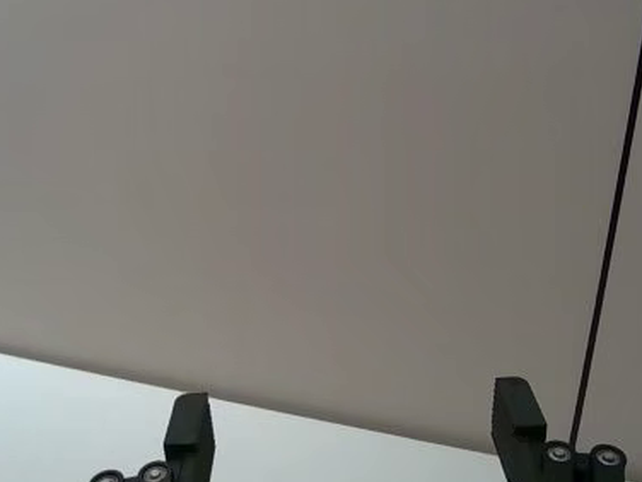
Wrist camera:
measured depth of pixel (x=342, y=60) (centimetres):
43.9
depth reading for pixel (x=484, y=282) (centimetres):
45.2
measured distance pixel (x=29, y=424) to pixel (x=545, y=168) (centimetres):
37.9
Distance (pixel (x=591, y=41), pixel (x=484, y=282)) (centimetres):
16.7
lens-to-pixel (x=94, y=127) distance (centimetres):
50.5
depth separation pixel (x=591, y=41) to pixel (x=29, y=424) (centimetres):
5.9
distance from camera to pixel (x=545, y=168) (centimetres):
42.1
